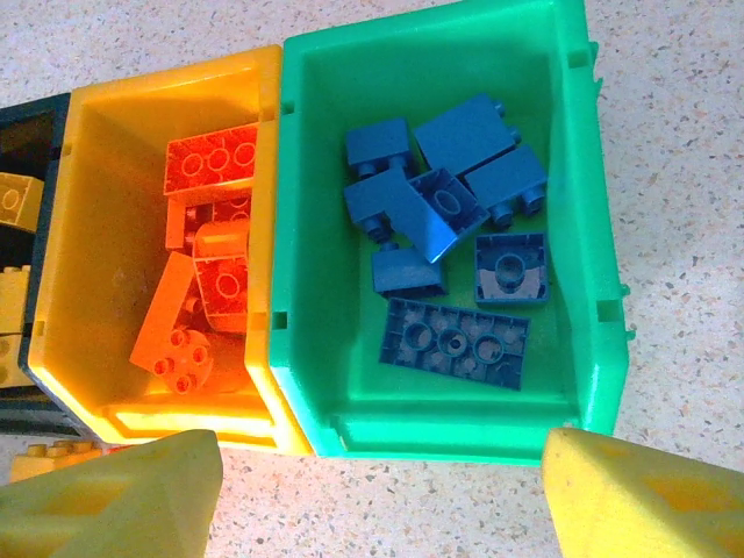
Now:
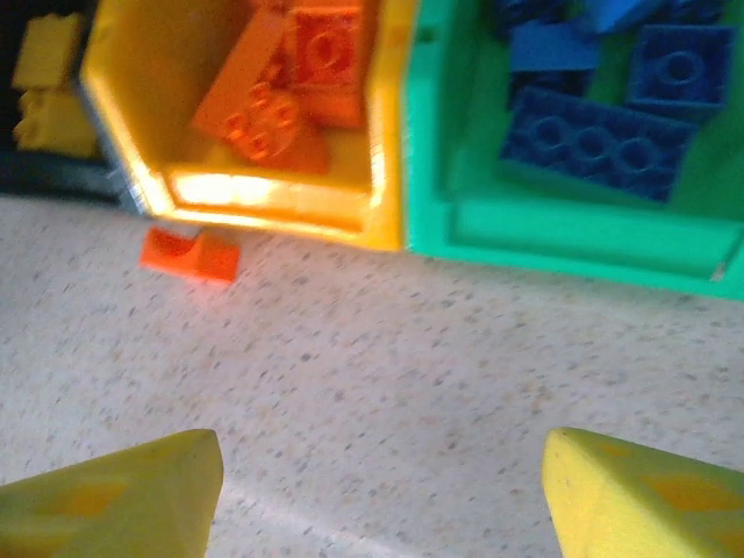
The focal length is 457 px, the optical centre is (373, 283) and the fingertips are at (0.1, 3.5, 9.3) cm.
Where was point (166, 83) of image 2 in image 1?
[102, 338]
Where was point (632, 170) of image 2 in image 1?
[488, 360]
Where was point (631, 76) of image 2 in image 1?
[474, 277]
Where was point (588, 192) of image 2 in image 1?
[455, 385]
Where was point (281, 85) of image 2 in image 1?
[199, 315]
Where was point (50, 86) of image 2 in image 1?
[14, 333]
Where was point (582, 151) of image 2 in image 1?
[446, 347]
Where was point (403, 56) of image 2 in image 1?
[265, 340]
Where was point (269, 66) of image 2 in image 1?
[185, 304]
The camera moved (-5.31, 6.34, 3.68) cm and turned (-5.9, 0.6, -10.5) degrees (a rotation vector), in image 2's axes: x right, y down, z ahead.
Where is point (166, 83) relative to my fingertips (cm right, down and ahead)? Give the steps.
Same point in image 1: (102, 338)
Lens distortion: small
With the camera's turn undone = (102, 338) rotated by (5.9, -0.6, 10.5) degrees = (95, 240)
Shift in y = 240 - 83 = 157 px
Pixels from centre = 240 - 283 = -43 px
Depth = (focal length * move down - pixels from centre * move ahead) / shift = (457 * 6.34 - (-43) * 3.68) / 157 = (2897.38 - (-158.24)) / 157 = 3055.62 / 157 = 19.5 cm
Right of the camera: about -8.9 cm
Down from the camera: about -8.7 cm
From the fingertips = (right, down, depth) - fingertips = (-8.9, -8.7, 19.5) - (0.1, 3.5, 9.3) = (-9.0, -12.2, 10.2) cm
If I closed now, would that point be between the fingertips? no
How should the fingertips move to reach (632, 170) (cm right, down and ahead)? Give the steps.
Same point in image 1: (488, 360)
Lens distortion: small
With the camera's turn undone = (488, 360) rotated by (5.9, -0.6, 10.5) degrees = (470, 331)
Shift in x = 470 - 632 = -162 px
Pixels from centre = 470 - 373 = 97 px
Depth = (focal length * move right - pixels from centre * move ahead) / shift = (457 * (-5.31) - 97 * 3.68) / (-162) = (-2426.67 - 356.96) / (-162) = -2783.63 / (-162) = 17.2 cm
Right of the camera: about 9.9 cm
Down from the camera: about -4.3 cm
From the fingertips = (right, down, depth) - fingertips = (9.9, -4.3, 17.2) - (0.1, 3.5, 9.3) = (9.8, -7.8, 7.9) cm
If I closed now, would that point be between the fingertips? no
